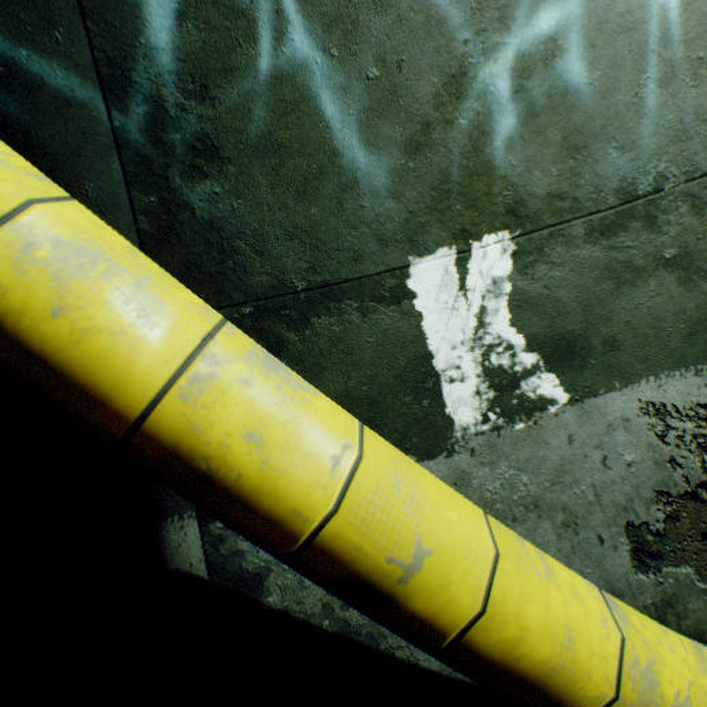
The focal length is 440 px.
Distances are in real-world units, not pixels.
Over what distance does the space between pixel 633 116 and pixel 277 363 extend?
230 cm

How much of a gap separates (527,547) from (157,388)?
1.17m

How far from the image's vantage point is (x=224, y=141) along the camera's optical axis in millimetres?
1953

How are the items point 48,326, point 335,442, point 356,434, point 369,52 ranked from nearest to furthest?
point 48,326 < point 335,442 < point 356,434 < point 369,52

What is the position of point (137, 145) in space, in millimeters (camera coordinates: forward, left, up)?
(1842, 970, 932)

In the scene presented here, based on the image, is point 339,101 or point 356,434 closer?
point 356,434

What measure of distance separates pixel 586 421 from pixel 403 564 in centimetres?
160

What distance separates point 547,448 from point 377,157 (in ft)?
5.60

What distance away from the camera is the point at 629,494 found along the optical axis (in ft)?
7.45

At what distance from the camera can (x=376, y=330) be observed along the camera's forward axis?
228 centimetres

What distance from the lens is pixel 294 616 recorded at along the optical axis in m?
2.00

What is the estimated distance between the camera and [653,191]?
232 cm

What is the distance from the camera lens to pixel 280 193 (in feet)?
6.91

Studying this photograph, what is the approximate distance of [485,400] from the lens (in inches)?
91.0

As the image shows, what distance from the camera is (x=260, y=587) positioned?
1.99 m

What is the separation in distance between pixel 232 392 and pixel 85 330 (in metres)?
0.34

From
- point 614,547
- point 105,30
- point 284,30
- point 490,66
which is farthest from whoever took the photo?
point 614,547

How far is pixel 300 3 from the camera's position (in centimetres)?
180

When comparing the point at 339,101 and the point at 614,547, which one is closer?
the point at 339,101

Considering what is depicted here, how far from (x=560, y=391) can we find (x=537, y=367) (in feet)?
0.53

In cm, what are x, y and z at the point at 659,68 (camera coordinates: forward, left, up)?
(216, -150, 140)

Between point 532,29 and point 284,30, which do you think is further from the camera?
point 532,29

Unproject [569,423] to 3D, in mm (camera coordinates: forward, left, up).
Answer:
(2320, -1091, -350)
